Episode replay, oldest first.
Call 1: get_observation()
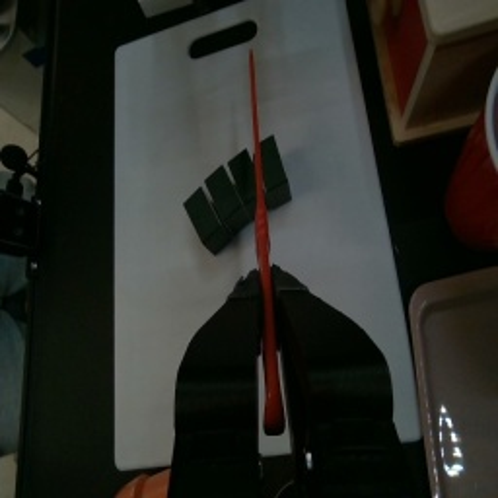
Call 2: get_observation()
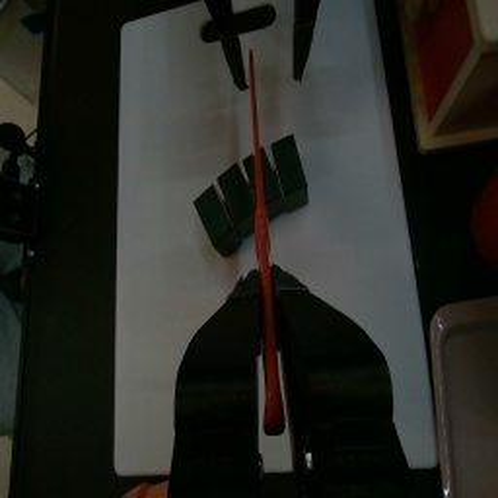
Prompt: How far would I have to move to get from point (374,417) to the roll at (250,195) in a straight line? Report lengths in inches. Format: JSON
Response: {"result_in": 7.3}

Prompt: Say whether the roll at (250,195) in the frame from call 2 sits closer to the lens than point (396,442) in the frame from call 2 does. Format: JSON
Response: {"result": false}

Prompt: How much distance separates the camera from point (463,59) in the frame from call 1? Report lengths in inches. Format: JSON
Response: {"result_in": 8.1}

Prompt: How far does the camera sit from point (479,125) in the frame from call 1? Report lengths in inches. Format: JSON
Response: {"result_in": 7.1}

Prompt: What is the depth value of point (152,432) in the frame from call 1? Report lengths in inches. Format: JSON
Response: {"result_in": 10.7}

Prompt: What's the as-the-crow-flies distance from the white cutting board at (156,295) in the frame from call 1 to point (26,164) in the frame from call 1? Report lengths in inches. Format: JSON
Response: {"result_in": 8.5}

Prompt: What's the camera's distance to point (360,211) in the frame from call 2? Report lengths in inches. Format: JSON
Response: {"result_in": 10.3}

